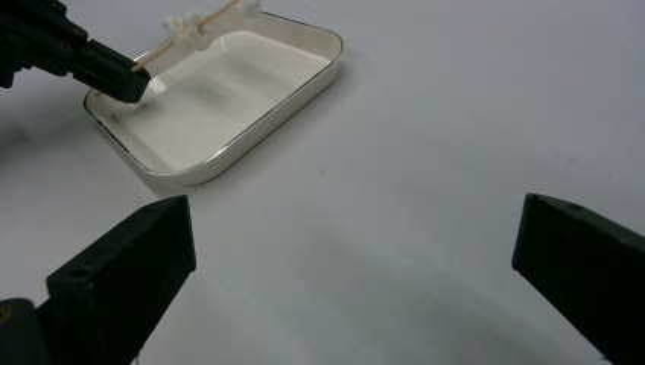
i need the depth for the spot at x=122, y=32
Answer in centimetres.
approximately 34.8 cm
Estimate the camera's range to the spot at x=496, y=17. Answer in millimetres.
approximately 236 mm
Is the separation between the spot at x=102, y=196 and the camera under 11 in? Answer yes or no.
yes
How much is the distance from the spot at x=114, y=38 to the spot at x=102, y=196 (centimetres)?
approximately 23.5 cm
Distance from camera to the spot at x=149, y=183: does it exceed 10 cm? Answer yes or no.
yes
